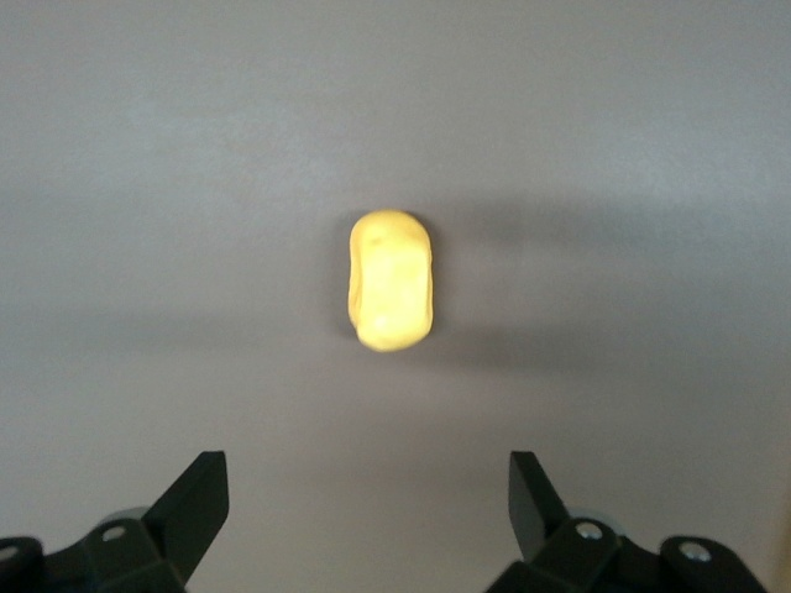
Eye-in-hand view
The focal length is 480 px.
Laterally, the potato lies away from the gripper tips by 0.6 centimeters right.
The potato has a depth from the camera of 28.1 centimeters.
To bring the jaws onto the potato vertically in the wrist view, the gripper should travel 6.4 centimeters up.
